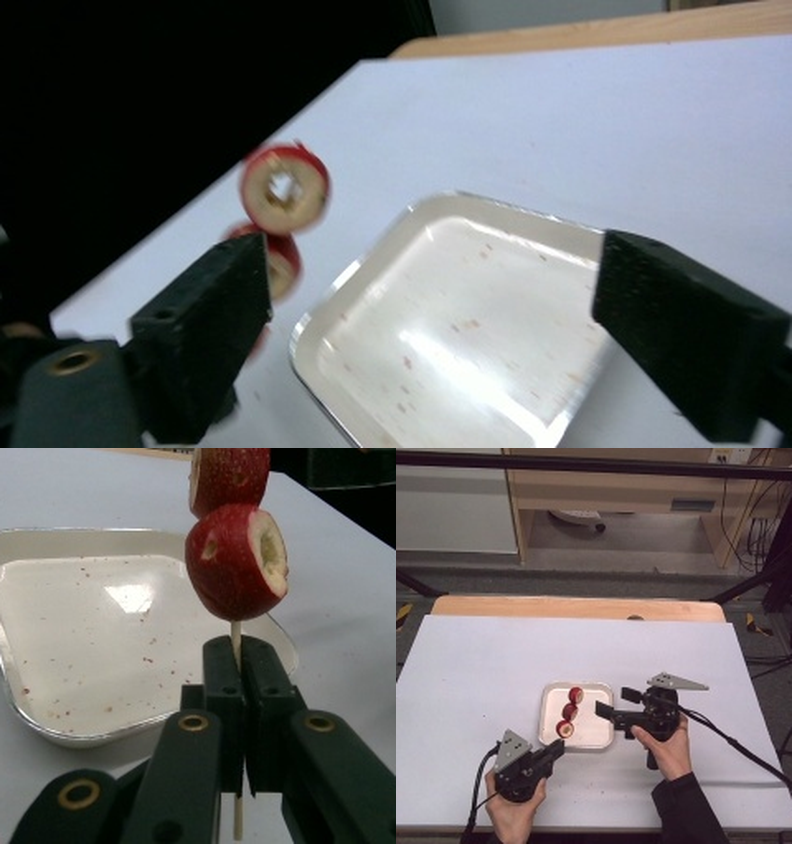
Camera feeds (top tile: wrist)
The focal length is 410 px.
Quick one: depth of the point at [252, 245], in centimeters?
It's roughly 8.8 centimeters from the lens.

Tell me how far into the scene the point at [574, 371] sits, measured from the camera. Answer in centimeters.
I'd estimate 17.6 centimeters.

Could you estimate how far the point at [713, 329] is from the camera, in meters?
Close to 0.065 meters.

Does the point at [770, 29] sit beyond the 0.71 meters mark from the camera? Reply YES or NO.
NO.

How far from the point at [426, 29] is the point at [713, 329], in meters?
I get 1.556 meters.

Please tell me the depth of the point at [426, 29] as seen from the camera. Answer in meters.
Maybe 1.446 meters.

